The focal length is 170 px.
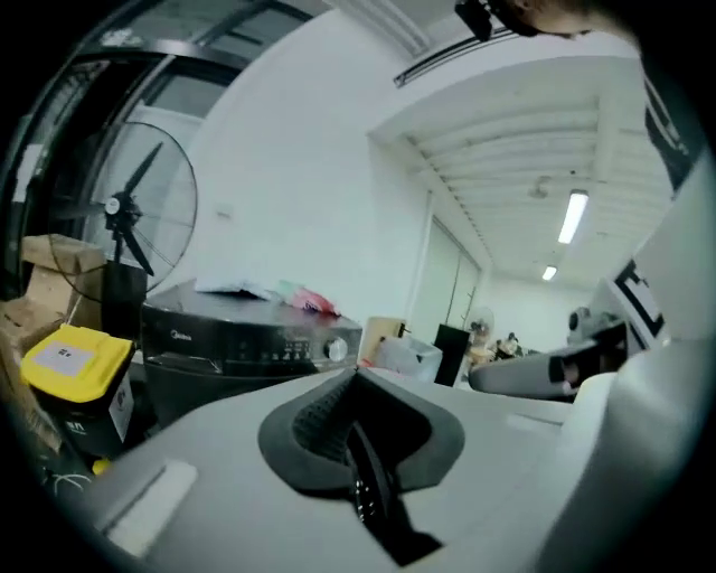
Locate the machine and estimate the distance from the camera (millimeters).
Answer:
(247, 348), 322 millimeters

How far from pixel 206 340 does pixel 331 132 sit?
5.081 feet

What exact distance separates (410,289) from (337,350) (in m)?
1.66

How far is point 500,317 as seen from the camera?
390.3 centimetres

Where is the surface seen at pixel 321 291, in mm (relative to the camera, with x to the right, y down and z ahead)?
(-273, 39, 1245)

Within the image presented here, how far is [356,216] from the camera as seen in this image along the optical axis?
1.34m

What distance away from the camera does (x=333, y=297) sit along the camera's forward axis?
132.1 centimetres

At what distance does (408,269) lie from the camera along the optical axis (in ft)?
6.23

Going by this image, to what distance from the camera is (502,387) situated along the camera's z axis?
0.294ft

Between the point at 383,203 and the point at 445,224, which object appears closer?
the point at 383,203

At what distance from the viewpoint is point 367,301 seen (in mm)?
1554

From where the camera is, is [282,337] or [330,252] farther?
[330,252]

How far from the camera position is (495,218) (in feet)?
7.72

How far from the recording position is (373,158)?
4.432 feet

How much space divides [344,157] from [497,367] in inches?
61.27

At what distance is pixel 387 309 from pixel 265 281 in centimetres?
120.7

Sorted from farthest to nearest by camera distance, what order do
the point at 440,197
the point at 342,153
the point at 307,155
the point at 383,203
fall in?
the point at 440,197 → the point at 383,203 → the point at 342,153 → the point at 307,155

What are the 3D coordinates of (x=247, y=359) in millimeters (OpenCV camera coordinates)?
(-248, 165, 323)
